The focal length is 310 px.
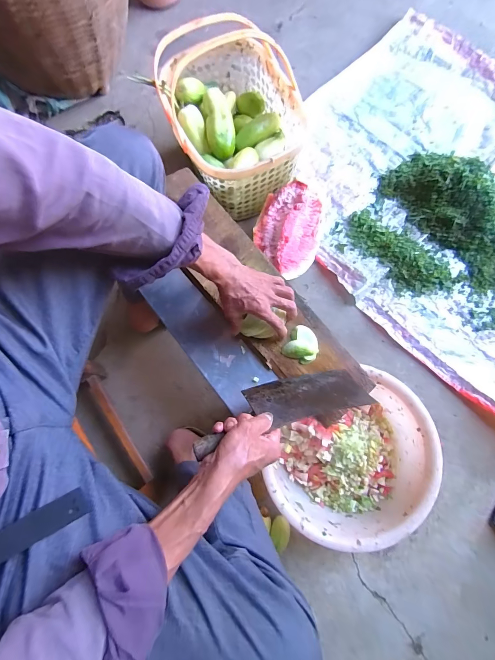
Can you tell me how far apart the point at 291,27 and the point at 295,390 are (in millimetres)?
1298

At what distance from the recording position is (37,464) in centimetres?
36.4

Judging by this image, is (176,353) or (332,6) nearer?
(176,353)

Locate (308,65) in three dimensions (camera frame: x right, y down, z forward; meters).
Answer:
(0.207, -0.901, 1.070)

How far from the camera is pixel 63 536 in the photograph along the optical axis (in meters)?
0.358

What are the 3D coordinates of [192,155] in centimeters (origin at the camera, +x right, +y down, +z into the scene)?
(-12.7, -40.0, 72.1)

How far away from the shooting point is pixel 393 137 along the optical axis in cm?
100.3

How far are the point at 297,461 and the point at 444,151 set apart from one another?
3.374 feet

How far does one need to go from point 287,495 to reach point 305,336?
357 millimetres

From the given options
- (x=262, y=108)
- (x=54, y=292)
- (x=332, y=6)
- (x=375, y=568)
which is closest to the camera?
(x=54, y=292)

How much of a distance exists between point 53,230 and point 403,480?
2.667 feet

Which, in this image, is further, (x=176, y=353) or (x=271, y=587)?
(x=176, y=353)

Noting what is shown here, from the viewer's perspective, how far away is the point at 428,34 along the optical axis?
108.5 cm

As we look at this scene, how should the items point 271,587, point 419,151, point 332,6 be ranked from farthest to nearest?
point 332,6 → point 419,151 → point 271,587

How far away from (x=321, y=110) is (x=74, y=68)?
73.7 cm

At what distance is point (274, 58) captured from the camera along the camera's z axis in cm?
75.9

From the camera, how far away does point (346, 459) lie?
27.60 inches

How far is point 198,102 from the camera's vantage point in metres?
0.838

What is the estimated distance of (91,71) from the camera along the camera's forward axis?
3.006ft

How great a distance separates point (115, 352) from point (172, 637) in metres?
0.654

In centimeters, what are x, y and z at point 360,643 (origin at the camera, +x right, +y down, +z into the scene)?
(24.6, 68.1, 68.4)

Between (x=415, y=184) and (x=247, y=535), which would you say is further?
(x=415, y=184)

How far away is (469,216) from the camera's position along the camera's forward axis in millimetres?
852
